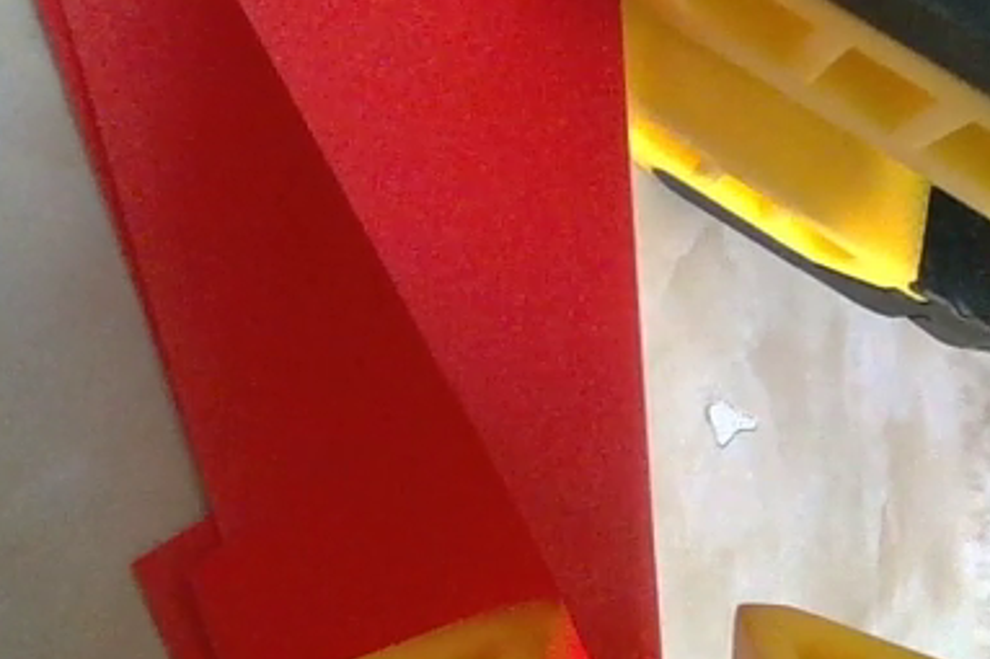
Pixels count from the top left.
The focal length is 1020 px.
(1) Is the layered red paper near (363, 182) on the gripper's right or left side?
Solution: Left
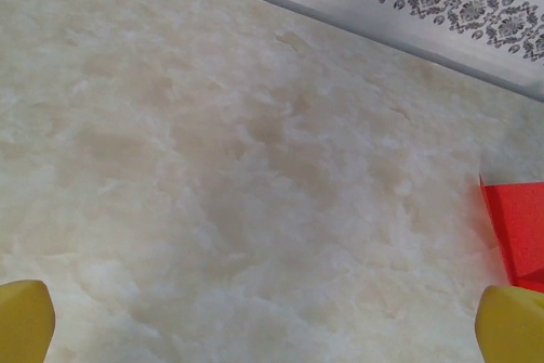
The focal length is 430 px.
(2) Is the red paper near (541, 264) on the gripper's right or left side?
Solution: Right
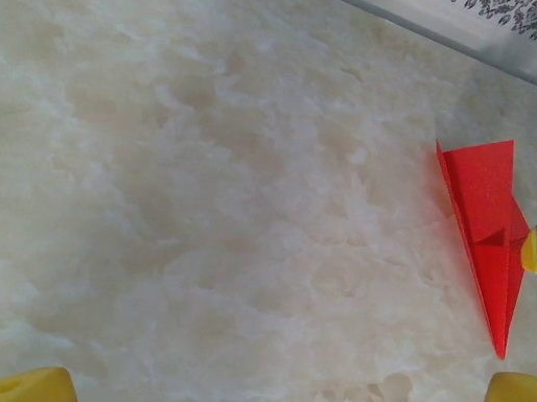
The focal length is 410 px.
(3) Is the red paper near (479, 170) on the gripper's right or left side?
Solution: Right
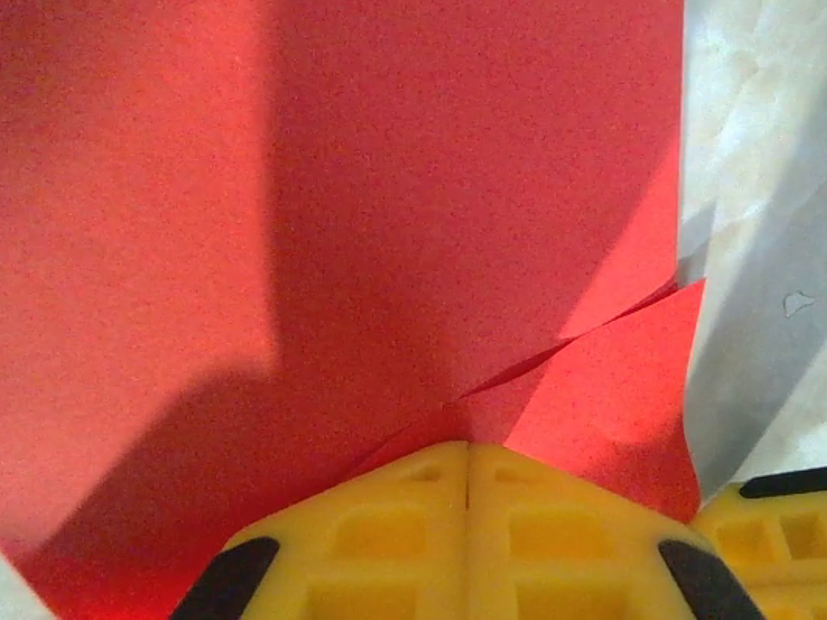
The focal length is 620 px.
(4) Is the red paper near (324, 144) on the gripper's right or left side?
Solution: Left
